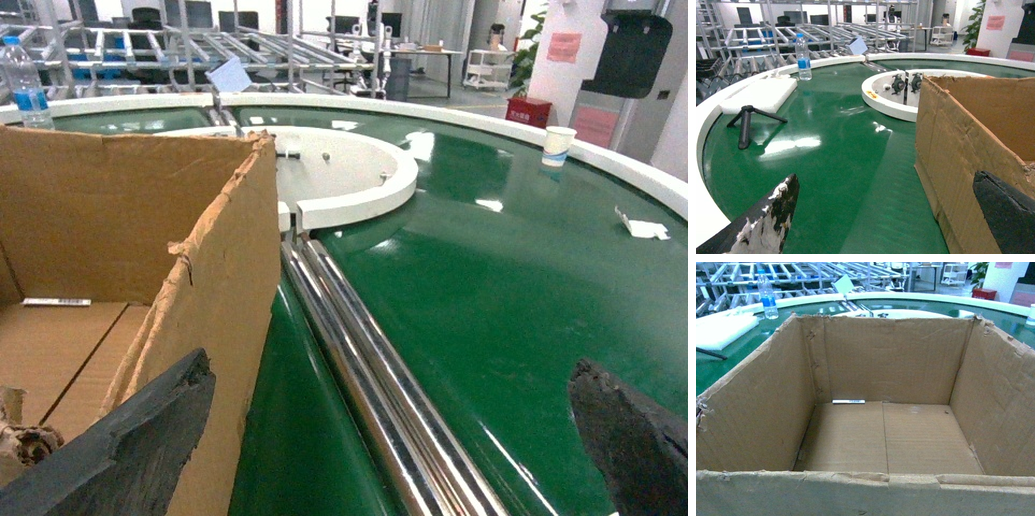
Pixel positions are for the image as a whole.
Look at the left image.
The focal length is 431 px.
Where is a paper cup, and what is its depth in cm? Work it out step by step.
Pixel: (555, 145)
Opposite edges: (554, 167), (561, 127)
Size in the image = sqrt((561 - 554)^2 + (167 - 127)^2) = 41 px
Physical size: about 10.5 cm
Depth = focal length * physical size / size in the image = 431 * 10.5 / 41 = 110.4 cm
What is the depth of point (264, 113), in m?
1.458
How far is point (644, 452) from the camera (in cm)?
7.6
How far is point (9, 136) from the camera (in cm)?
36.7
